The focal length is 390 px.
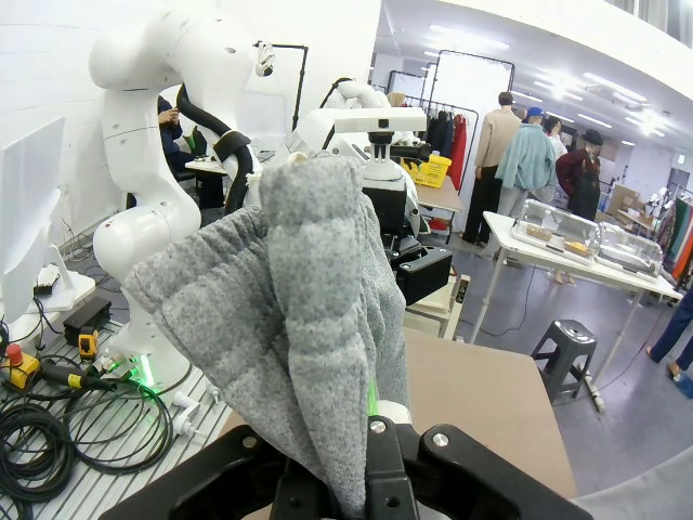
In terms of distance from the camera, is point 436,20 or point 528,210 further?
point 436,20

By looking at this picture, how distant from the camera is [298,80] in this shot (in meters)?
2.323

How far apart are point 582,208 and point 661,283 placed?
6.882 feet

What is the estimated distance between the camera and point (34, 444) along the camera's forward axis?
522mm

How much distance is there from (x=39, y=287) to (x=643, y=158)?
27.428 ft

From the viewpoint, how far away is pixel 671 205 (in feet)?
12.040

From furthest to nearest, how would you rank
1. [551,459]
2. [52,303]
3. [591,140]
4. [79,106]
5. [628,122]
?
1. [628,122]
2. [591,140]
3. [79,106]
4. [52,303]
5. [551,459]

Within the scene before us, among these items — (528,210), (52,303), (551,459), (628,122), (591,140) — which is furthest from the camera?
(628,122)

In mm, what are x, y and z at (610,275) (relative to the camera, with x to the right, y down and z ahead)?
(1287, 20, 1611)

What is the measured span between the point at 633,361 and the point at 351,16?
4173 mm

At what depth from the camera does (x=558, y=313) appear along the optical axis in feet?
10.233

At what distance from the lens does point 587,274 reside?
5.329 ft

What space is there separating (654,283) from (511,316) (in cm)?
138.4

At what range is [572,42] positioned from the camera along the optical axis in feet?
10.365

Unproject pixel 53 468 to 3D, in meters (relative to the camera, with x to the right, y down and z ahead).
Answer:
(-0.517, 0.347, 0.485)

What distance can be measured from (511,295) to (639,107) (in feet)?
14.903

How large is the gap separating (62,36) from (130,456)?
299.2 centimetres

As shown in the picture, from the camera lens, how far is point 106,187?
3057 mm

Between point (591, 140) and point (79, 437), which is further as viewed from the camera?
point (591, 140)

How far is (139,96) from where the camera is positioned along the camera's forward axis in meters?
0.571

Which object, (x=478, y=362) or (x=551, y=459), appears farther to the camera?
(x=478, y=362)

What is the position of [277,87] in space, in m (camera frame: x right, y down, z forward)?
(-0.461, -1.231, 2.391)

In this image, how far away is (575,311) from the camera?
3.219 metres
